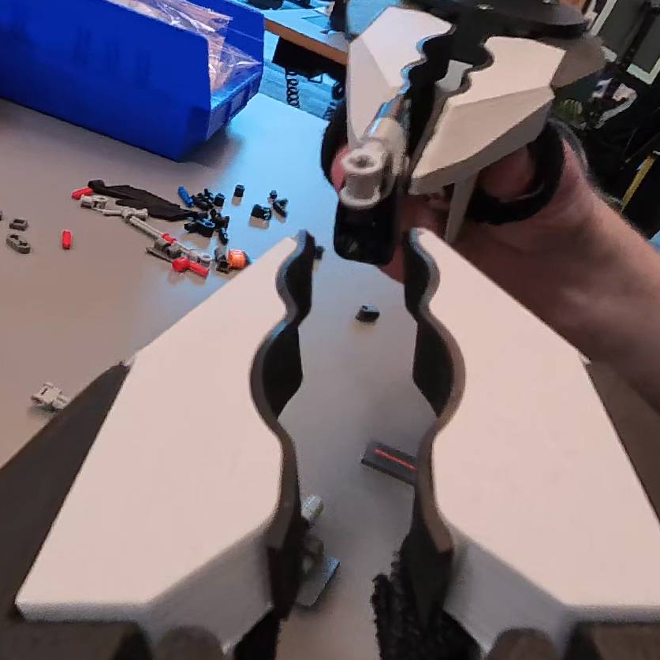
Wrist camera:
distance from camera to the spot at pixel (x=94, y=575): 6.8cm.
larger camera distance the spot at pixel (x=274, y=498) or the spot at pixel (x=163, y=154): The spot at pixel (x=163, y=154).
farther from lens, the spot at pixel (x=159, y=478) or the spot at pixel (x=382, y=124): The spot at pixel (x=382, y=124).
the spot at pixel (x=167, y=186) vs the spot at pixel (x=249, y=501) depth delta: 40.2cm.
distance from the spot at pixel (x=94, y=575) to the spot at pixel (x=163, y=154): 49.0cm.
